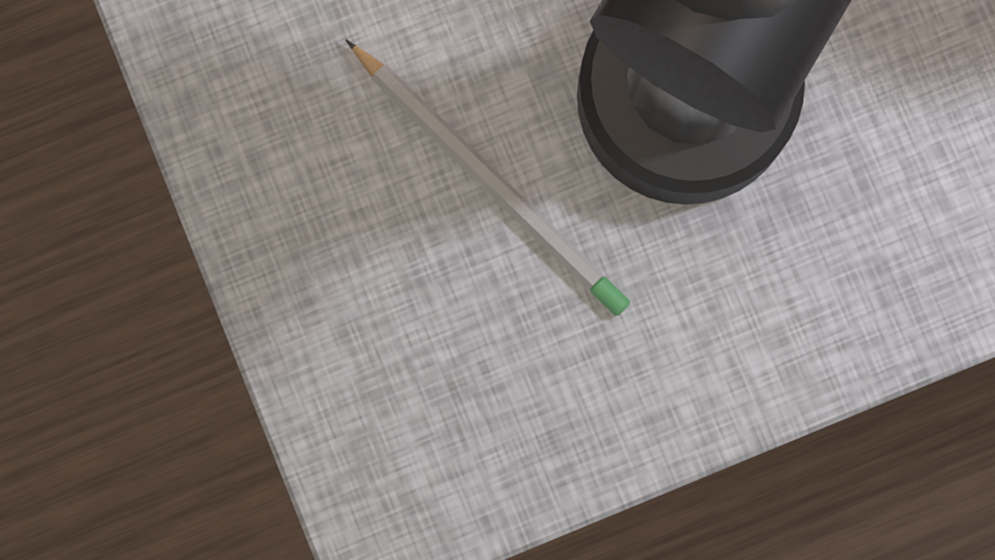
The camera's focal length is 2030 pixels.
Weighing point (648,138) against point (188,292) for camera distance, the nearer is point (648,138).
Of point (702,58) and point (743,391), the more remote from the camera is point (743,391).
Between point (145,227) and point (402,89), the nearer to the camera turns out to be point (402,89).
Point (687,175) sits 73 cm from the camera.
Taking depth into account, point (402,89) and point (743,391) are 17 cm apart.
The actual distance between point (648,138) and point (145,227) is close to 83 cm.
